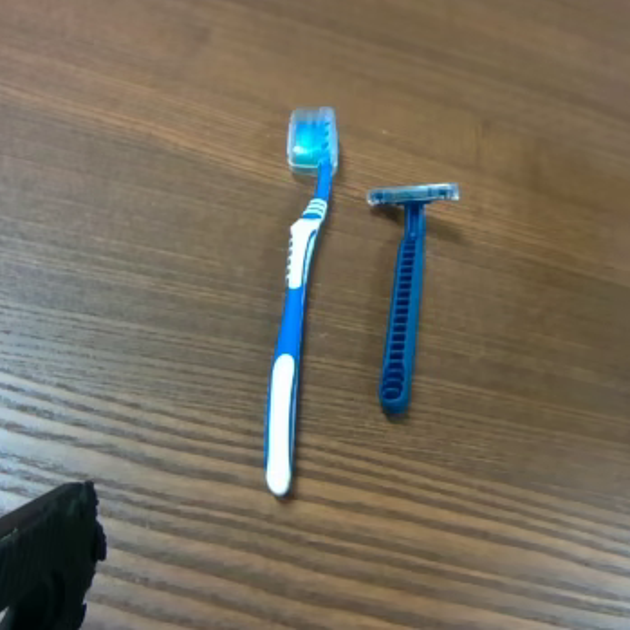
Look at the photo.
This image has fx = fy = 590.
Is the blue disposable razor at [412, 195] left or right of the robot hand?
My answer: right.
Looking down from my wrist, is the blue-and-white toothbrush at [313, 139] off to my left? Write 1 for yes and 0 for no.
1
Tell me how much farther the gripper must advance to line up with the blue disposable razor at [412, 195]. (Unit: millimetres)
Approximately 201 mm.
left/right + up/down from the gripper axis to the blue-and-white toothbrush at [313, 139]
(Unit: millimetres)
The gripper should go 34 mm to the left and 20 mm up.
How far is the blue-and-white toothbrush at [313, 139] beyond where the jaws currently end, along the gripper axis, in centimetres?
That'd be 21.8 cm.
